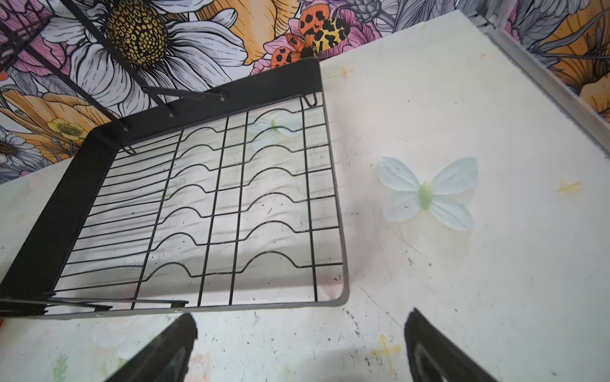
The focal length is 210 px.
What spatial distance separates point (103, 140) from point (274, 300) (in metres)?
0.429

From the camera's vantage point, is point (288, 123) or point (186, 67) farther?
point (186, 67)

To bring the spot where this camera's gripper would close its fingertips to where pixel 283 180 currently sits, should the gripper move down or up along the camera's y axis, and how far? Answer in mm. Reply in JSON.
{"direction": "up", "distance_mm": 77}

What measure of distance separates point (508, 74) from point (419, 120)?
0.409 feet

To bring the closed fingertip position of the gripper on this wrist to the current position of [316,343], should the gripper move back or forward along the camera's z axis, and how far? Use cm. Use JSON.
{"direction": "forward", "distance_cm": 11.4}

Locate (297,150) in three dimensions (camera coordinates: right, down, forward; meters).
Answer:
(-0.002, -0.070, 0.310)

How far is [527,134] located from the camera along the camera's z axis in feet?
0.786

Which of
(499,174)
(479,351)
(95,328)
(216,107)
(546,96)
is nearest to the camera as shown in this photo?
(479,351)

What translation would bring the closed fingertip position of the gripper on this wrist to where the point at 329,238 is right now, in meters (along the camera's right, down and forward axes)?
(0.036, -0.011, 0.152)

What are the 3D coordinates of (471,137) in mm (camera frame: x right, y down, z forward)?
(207, -73, 255)

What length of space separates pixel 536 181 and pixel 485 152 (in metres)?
0.051

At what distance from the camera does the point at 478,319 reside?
0.184 m

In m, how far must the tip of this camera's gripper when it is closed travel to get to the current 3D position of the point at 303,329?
0.141

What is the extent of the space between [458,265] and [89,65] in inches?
23.77

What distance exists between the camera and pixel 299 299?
0.229 m

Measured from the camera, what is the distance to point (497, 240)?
0.205 m

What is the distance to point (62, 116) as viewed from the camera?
0.434 metres

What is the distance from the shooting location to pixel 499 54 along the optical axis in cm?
29.5

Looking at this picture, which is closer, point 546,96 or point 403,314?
point 403,314

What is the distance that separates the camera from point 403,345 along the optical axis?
190 mm

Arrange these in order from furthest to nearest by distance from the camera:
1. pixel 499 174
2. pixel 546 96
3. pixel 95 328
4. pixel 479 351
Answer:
pixel 95 328 > pixel 546 96 > pixel 499 174 > pixel 479 351

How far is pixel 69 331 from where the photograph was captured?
0.960 feet

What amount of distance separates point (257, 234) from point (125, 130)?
1.099 ft

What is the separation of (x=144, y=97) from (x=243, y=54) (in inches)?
8.60

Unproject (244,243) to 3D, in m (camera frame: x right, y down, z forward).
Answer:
(-0.068, 0.047, 0.266)

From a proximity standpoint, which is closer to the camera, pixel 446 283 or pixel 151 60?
pixel 446 283

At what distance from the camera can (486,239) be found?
20.7 cm
